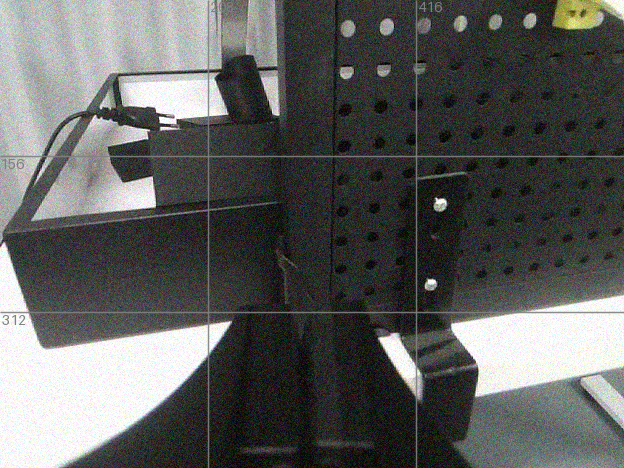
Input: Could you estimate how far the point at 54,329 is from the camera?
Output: Roughly 252 millimeters from the viewpoint.
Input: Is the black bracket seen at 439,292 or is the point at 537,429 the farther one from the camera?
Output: Probably the point at 537,429.
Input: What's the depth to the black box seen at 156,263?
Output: Around 248 millimeters.
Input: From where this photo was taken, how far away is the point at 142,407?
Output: That's 226 millimeters.
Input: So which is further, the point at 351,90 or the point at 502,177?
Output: My answer is the point at 502,177.
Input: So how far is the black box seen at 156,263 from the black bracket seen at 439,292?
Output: Around 148 millimeters, point to point.
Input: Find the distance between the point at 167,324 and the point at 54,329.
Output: Roughly 56 millimeters in a straight line.
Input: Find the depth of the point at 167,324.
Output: The point at 167,324 sits about 265 millimeters away.
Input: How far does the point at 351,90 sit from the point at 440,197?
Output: About 70 millimeters.
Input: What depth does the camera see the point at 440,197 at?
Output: 230 millimeters or so.
